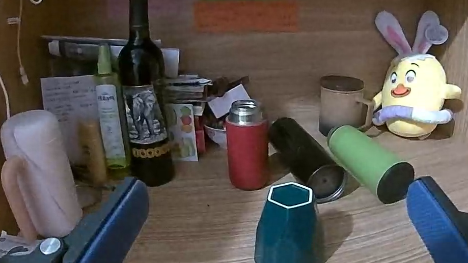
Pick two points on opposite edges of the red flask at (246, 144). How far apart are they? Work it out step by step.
Actual span: about 6.0 cm
Opposite edges: (226, 144), (268, 144)
Apparent span = 268 - 226 = 42 px
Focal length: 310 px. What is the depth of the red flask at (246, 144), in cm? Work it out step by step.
Depth = focal length * actual span / apparent span = 310 * 6.0 / 42 = 44.3 cm
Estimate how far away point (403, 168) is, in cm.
39.8
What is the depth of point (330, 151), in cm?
57.3
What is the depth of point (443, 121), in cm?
55.2
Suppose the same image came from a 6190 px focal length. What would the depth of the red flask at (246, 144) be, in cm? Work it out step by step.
Depth = focal length * actual span / apparent span = 6190 * 6.0 / 42 = 884.3 cm
